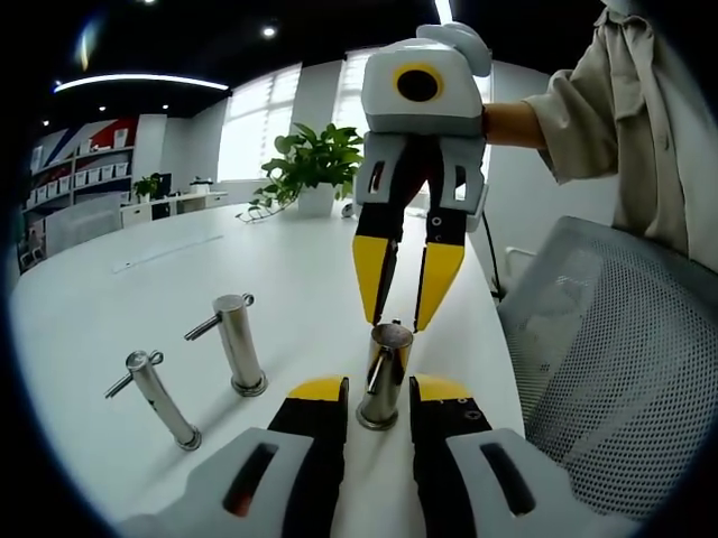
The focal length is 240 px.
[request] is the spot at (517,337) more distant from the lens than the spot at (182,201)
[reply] No.
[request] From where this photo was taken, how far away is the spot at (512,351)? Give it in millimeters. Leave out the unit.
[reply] 223
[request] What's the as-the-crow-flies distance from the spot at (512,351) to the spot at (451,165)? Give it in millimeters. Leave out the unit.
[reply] 209
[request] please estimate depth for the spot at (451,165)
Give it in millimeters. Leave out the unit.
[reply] 129
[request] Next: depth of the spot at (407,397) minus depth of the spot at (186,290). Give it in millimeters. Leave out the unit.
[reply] -83
